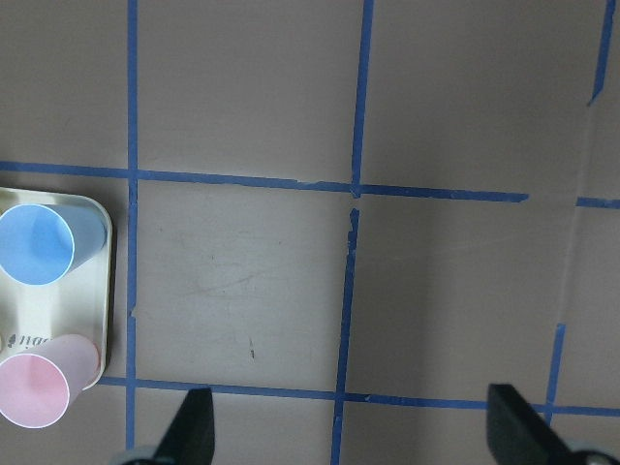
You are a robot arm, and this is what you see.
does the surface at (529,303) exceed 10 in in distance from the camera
yes

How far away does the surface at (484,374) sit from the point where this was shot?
About 0.511 m from the camera.

